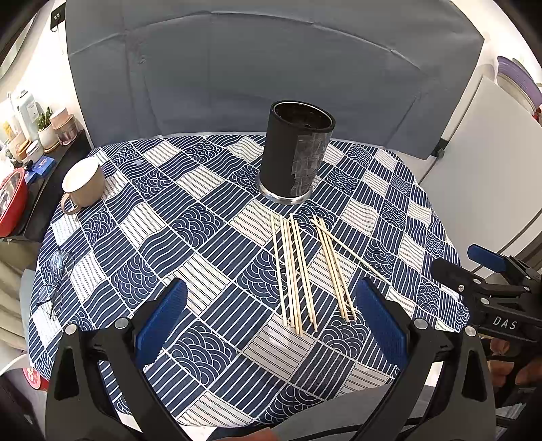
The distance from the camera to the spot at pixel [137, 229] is 31.1 centimetres.
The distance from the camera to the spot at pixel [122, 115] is 38.7 centimetres.
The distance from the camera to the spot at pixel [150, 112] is 40.6 centimetres.
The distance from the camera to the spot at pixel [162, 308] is 7.8 centimetres.
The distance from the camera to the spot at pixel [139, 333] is 6.0 centimetres.
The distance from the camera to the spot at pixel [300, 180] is 35.3 centimetres.
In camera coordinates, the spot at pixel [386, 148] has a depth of 60.3 centimetres.
